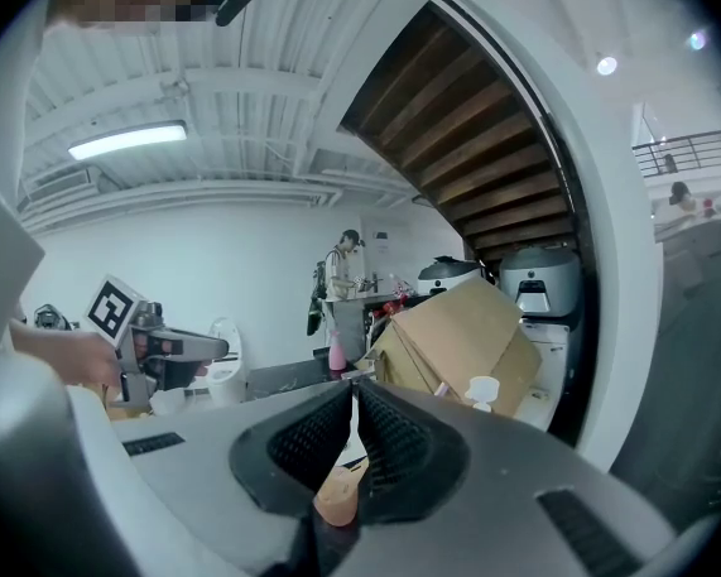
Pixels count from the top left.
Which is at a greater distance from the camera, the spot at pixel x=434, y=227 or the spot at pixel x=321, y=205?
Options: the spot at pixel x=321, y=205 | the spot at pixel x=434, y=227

the spot at pixel x=434, y=227

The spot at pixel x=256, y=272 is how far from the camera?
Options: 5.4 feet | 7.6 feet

7.6 feet

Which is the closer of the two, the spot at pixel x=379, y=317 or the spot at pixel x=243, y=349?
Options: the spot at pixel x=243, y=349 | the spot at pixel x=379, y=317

the spot at pixel x=379, y=317

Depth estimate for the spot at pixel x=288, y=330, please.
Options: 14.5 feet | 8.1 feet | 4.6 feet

8.1 feet

